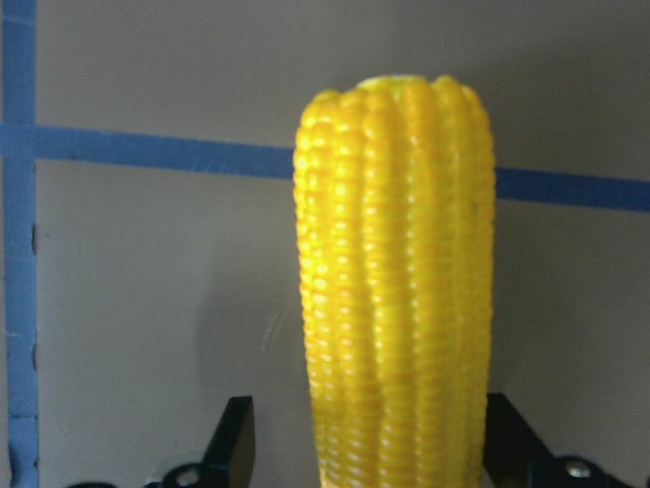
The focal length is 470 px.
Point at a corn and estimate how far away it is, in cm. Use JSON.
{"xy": [393, 160], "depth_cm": 10.1}
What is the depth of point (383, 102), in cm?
10.2
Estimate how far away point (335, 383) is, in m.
0.113
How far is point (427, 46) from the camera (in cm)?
14.0
